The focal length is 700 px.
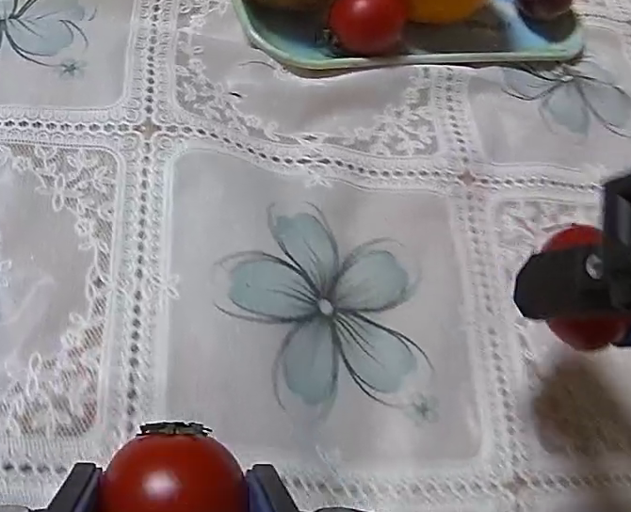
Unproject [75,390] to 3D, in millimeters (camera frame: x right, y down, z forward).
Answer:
(-73, 41, 201)

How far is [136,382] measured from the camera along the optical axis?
0.207 metres

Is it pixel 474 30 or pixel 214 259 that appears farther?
pixel 474 30

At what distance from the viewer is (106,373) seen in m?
0.206

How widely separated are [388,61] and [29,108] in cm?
16.0

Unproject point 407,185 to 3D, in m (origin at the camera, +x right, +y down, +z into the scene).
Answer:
(0.039, -0.029, 0.288)

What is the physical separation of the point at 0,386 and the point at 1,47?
147mm

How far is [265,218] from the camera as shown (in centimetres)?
25.2

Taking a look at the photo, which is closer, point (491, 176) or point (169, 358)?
point (169, 358)

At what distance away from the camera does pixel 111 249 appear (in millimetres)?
230

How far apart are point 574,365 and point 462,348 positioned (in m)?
0.048

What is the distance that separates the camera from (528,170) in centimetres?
30.3

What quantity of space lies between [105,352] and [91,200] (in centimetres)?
6.0

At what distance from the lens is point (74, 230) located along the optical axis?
230mm

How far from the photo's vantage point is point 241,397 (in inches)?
8.40

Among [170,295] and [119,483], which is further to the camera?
[170,295]

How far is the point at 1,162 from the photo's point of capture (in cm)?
23.4

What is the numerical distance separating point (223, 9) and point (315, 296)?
5.85 inches

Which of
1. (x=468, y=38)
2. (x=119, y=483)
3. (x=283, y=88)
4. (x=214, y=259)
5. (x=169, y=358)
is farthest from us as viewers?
(x=468, y=38)

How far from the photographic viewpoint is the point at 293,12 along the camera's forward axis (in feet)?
1.034

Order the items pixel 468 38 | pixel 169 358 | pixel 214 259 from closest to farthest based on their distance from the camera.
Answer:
pixel 169 358
pixel 214 259
pixel 468 38

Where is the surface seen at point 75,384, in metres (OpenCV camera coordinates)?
(-0.073, 0.039, 0.202)

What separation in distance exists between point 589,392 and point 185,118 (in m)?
0.189
